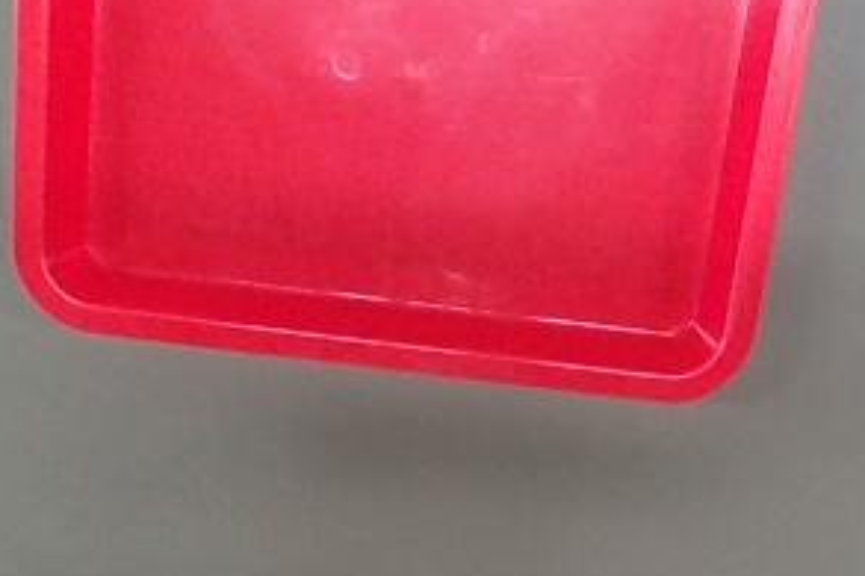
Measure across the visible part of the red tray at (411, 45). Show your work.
Actual span ≈ 32.8 cm
Opposite edges: (20, 0), (795, 103)
Span in the image = sqrt((795 - 20)^2 + (103 - 0)^2) = 782 px
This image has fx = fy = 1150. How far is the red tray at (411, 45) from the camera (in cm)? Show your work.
Depth = focal length * actual span / span in the image = 1150 * 32.8 / 782 = 48.2 cm
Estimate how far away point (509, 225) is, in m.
0.529
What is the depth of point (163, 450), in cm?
55.6
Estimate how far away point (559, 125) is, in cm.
51.7
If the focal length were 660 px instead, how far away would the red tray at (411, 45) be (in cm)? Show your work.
Depth = focal length * actual span / span in the image = 660 * 32.8 / 782 = 27.7 cm
